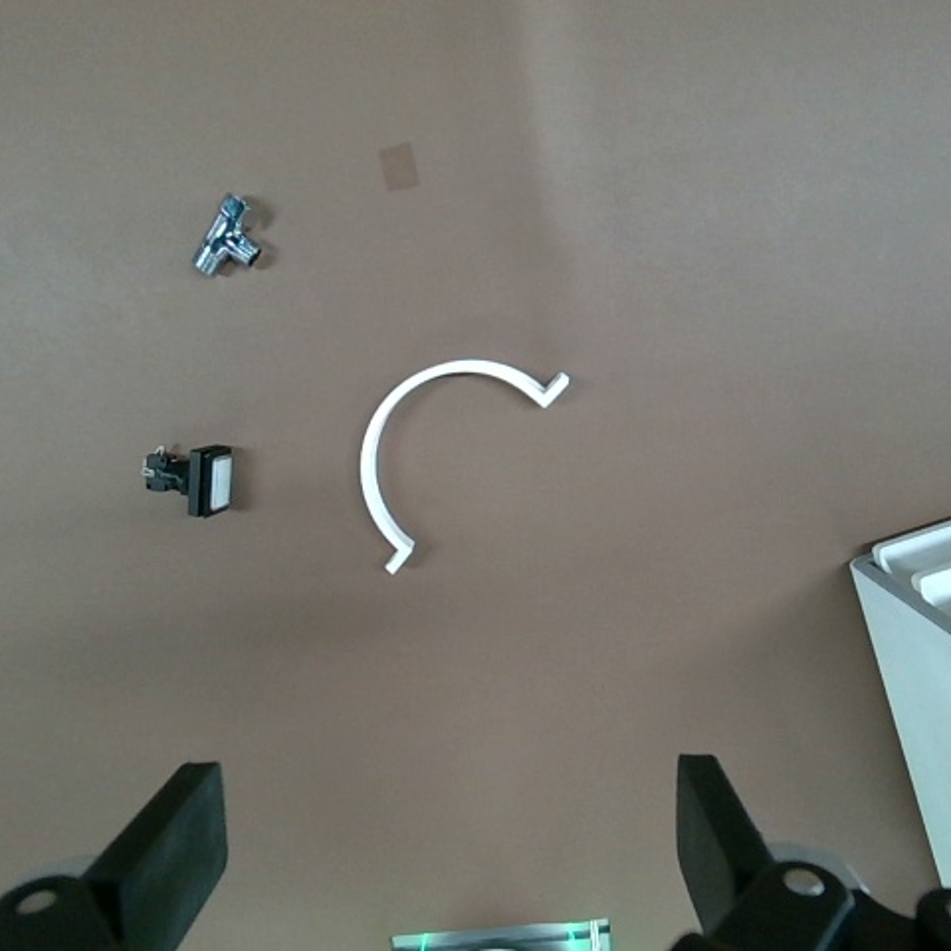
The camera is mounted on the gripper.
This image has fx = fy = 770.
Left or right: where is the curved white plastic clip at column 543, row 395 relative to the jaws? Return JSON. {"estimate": "right"}
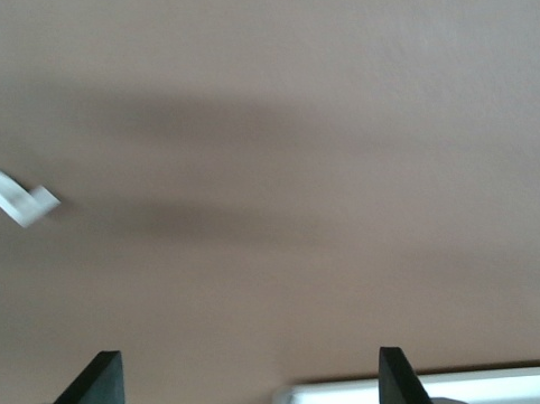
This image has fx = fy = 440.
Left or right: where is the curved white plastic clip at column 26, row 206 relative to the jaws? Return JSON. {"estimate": "left"}
